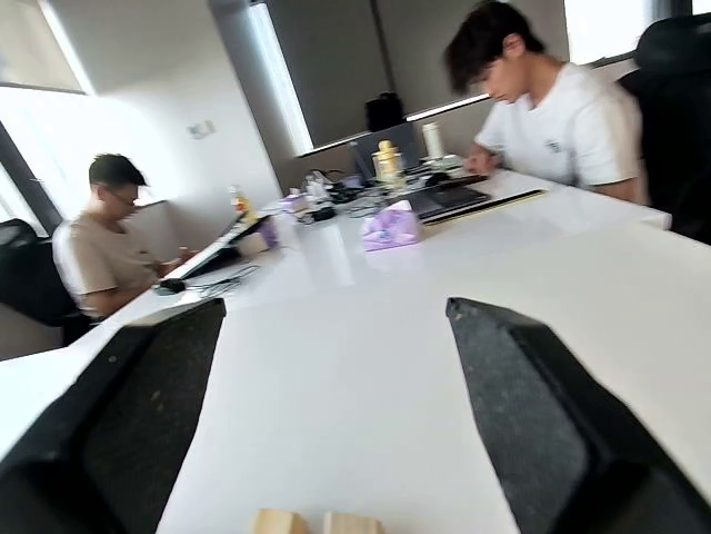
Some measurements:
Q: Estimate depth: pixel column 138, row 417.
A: Maybe 0.062 m.
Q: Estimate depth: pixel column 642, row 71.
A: Maybe 0.869 m.
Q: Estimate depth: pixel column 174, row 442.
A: Maybe 0.073 m.
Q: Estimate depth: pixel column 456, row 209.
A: Maybe 0.784 m.
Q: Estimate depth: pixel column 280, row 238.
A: Maybe 1.110 m.
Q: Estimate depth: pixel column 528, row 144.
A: Maybe 0.918 m.
